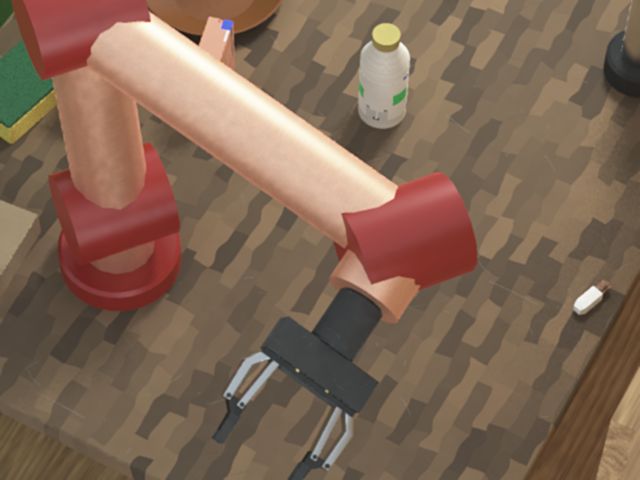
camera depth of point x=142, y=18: 2.1 meters.
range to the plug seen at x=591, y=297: 2.4 meters.
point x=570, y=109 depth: 2.5 meters.
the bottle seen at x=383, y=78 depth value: 2.4 meters.
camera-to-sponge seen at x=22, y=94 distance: 2.5 meters.
